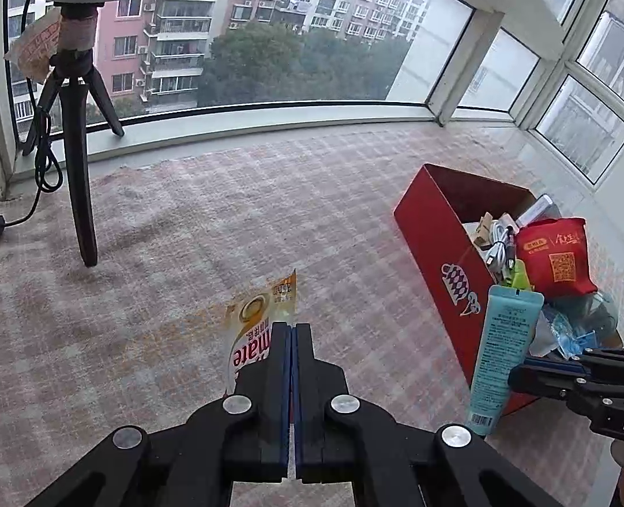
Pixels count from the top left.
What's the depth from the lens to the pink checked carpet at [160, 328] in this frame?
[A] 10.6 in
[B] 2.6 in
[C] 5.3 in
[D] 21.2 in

[A]

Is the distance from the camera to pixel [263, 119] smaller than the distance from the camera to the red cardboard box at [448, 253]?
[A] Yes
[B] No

[B]

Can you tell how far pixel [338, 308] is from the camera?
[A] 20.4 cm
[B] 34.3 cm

[B]

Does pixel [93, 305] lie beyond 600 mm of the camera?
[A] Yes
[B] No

[B]

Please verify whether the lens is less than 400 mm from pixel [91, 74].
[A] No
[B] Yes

[B]

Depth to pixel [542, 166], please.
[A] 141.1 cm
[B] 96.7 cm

[B]

